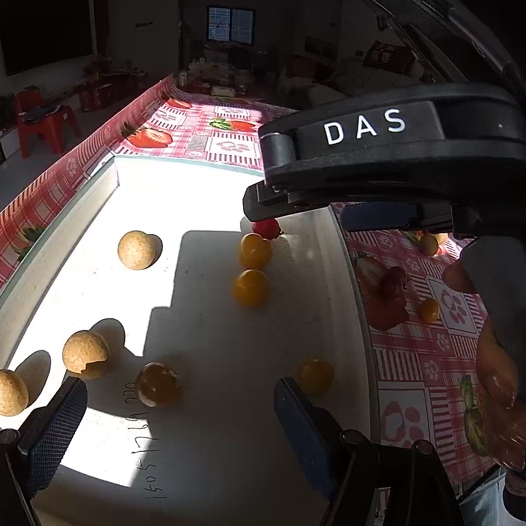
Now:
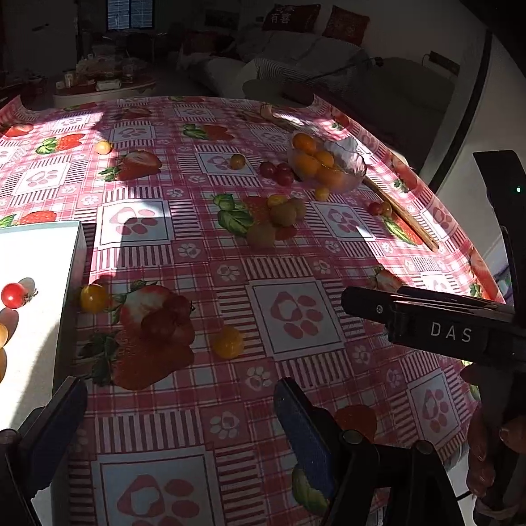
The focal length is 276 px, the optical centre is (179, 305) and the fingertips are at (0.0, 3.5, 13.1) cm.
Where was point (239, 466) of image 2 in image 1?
[441, 403]
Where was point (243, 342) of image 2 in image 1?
[437, 312]
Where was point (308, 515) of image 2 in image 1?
[472, 451]
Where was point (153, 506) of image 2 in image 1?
[398, 430]
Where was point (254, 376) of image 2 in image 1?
[440, 340]
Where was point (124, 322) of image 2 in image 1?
[361, 278]
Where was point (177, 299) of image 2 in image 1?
[398, 269]
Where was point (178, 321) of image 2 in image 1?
[401, 286]
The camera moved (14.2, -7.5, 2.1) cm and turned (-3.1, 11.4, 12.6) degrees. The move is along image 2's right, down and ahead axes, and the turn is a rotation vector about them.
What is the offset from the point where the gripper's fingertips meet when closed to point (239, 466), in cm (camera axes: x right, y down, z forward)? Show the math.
Match in image 1: (441, 403)
Lens distortion: significant, but it mostly cancels in the depth
Without the rotation = (441, 403) rotated by (3.1, -11.4, -12.6) degrees = (361, 329)
Parallax in y = 329 - 466 = -137 px
Pixels from centre = 329 - 305 = 24 px
Depth = (focal length × move down - pixels from centre × move ahead) / parallax = (276 × (-7.5) - 24 × 2.1) / (-137) = (-2070 - 50.4) / (-137) = -2120.4 / (-137) = 15.5 cm
Right of the camera ≈ 3.9 cm
Down from the camera ≈ 10.5 cm
Offset = (right, down, depth) - fingertips = (3.9, 10.5, 15.5) - (0.0, 3.5, 13.1) = (3.9, 7.0, 2.4) cm
Is that point where the fingertips would close? no
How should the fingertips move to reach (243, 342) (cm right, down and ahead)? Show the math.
Match in image 1: (437, 312)
Lens distortion: too large to triangulate
Estimated depth ≈ 18.3 cm
Right of the camera = (x - centre x) × depth / focal length = (243 - 179) × 18.3 / 276 = 4.2 cm
Down from the camera = (y - centre y) × depth / focal length = (342 - 305) × 18.3 / 276 = 2.5 cm
Offset = (right, down, depth) - fingertips = (4.2, 2.5, 18.3) - (0.0, 3.5, 13.1) = (4.2, -1.0, 5.2) cm
Is that point where the fingertips would close? no
